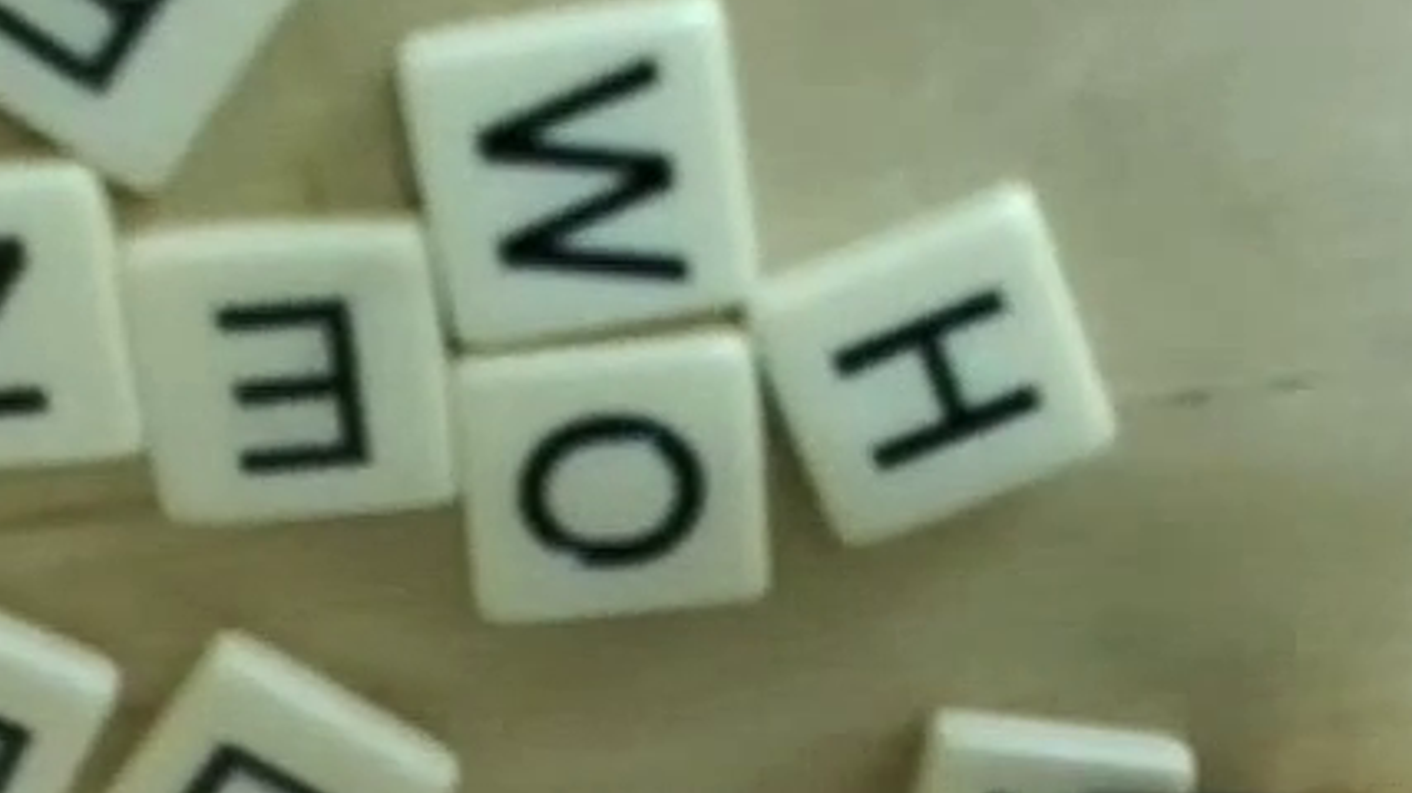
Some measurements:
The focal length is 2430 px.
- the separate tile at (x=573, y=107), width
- 19 millimeters
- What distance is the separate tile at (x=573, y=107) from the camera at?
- 138 millimeters
